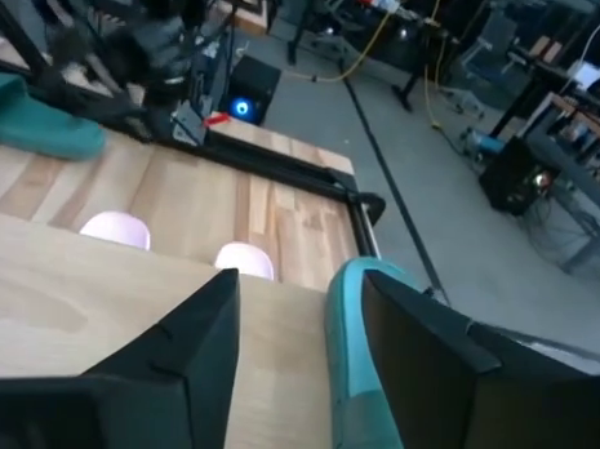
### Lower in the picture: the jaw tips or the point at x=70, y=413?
the point at x=70, y=413

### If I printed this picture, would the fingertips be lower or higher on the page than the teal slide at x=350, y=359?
higher

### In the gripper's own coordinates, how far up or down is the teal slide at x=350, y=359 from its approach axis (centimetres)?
11.4 down

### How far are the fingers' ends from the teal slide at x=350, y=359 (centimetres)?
16.3

